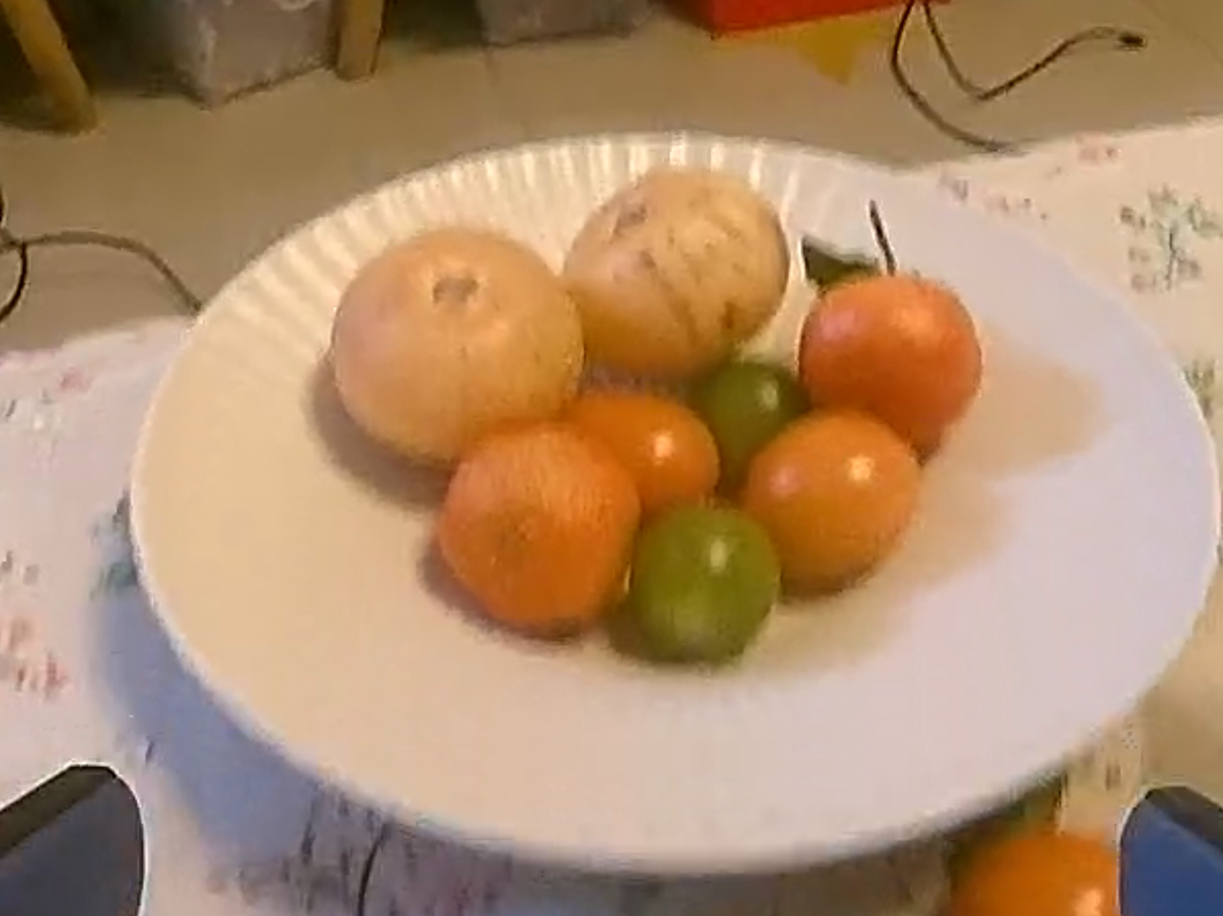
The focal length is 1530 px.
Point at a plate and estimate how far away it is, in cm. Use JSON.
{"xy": [1047, 587], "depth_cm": 28.4}
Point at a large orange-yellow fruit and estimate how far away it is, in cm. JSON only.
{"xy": [455, 337], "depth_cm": 29.8}
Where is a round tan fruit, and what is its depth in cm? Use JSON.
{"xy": [683, 263], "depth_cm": 31.6}
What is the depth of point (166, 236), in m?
1.017
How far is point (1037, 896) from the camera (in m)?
0.236
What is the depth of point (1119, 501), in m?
0.294
